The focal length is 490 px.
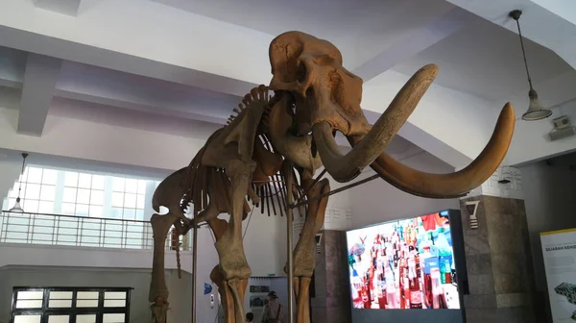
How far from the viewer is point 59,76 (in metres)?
5.91

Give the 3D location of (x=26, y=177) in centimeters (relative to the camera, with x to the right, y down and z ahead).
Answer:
(-605, 37, 1125)

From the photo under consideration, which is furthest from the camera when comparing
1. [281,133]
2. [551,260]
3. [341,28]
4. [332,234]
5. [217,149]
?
[332,234]

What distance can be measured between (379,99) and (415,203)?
3.10 meters

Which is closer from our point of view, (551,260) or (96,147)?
(551,260)

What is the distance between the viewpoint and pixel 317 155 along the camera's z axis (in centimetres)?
275

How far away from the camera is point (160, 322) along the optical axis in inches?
185

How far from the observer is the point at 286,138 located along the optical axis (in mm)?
2643

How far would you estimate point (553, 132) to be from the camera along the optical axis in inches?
265

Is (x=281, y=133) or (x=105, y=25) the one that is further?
(x=105, y=25)

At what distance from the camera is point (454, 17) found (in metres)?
4.63

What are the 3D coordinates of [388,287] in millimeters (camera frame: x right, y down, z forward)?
(1710, 2152, 8289)

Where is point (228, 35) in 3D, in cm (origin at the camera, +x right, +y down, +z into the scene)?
(-64, -135, 521)

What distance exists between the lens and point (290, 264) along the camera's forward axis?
2.66 metres

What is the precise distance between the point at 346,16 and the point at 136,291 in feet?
29.7

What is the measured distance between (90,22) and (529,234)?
270 inches

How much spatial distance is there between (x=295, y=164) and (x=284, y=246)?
30.1 ft

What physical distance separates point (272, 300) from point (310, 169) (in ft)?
21.6

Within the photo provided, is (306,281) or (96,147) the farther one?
(96,147)

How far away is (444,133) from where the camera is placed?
682cm

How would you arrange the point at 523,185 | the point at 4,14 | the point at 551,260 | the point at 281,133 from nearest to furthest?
the point at 281,133
the point at 4,14
the point at 551,260
the point at 523,185

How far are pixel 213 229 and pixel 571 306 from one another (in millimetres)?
4951

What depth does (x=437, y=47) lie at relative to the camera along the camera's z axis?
232 inches
